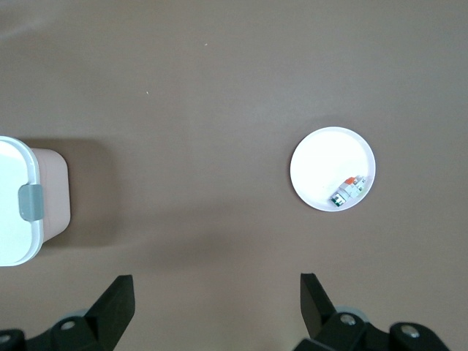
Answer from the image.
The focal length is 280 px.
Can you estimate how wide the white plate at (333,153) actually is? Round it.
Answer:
7 inches.
